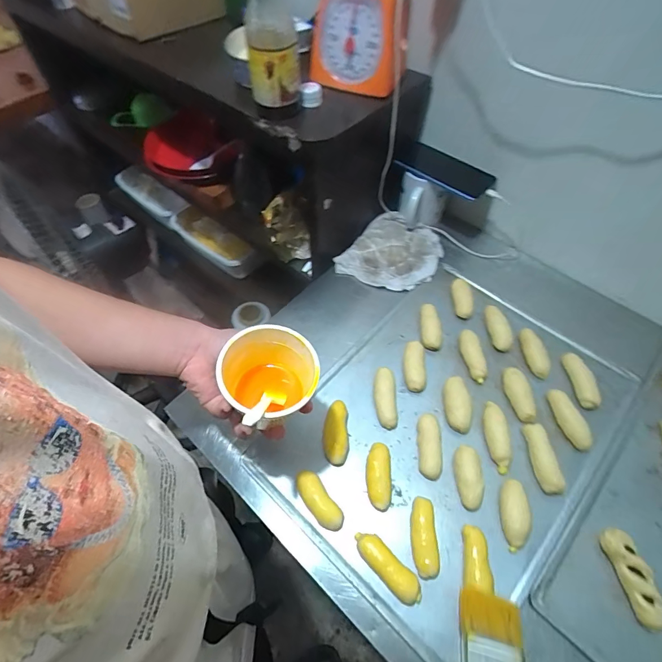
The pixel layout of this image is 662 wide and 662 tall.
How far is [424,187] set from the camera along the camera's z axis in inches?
25.81

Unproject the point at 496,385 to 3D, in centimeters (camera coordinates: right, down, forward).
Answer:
(22.5, 7.4, 53.6)

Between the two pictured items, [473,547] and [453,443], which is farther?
[453,443]

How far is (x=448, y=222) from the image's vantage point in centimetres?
72.8

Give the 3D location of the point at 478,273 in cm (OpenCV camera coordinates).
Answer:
(24.3, -9.4, 64.9)

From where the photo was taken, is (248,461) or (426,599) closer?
(426,599)

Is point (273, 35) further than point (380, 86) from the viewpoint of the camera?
No

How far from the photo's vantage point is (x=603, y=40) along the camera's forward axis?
0.563m

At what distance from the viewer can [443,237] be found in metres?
0.690

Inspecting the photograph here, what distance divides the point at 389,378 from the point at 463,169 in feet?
1.280

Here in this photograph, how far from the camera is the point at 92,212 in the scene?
4.056ft

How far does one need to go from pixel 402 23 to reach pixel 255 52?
8.55 inches

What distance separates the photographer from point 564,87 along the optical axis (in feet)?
1.486

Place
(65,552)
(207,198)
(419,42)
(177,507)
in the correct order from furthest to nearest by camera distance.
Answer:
(207,198), (419,42), (177,507), (65,552)

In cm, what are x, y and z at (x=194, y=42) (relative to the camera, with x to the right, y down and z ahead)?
(-22.9, -48.7, 65.5)

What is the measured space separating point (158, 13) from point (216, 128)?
22.8 cm

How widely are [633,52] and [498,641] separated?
2.587 feet

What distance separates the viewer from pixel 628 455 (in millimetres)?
493

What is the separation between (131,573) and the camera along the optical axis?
23.3cm

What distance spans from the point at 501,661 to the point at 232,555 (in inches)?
10.62

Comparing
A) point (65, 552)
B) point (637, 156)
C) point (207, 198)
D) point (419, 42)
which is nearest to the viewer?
point (65, 552)

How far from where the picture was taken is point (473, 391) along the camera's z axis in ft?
1.746

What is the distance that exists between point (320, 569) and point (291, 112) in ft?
1.851
